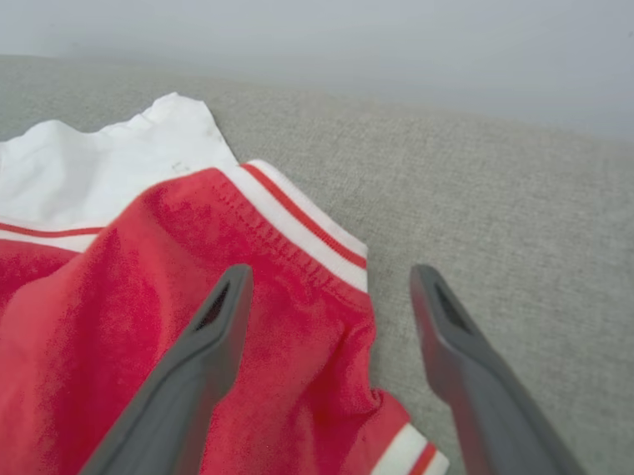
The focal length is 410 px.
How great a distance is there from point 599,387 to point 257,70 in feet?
1.489

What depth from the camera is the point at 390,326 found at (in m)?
0.157

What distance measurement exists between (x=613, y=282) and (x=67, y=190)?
262 millimetres

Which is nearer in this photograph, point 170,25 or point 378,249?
point 378,249

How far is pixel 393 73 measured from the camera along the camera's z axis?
1.334 feet

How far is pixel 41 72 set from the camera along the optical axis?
1.191ft

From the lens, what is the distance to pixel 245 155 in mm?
231

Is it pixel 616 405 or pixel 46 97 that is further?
pixel 46 97

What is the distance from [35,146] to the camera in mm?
227

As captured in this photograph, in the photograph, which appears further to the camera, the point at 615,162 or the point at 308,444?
the point at 615,162

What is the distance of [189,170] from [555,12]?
292 mm

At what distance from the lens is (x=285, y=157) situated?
226 mm

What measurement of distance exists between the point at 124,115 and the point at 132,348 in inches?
8.30

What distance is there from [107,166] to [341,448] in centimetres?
20.7

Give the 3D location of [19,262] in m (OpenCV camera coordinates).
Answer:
(-0.135, 0.011, 0.184)

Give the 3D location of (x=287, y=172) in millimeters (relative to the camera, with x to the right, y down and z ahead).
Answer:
(-16, -35, 218)

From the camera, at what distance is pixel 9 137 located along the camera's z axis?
0.291 metres

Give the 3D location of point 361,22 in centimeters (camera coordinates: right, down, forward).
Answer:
(4.1, -19.7, 37.7)

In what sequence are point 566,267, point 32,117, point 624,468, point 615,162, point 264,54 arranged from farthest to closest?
point 264,54 > point 32,117 > point 615,162 > point 566,267 > point 624,468

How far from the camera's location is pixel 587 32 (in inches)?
11.96

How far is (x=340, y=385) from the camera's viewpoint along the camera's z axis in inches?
5.17

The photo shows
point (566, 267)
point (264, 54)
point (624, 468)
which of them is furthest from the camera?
point (264, 54)

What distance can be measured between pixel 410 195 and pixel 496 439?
14.2cm
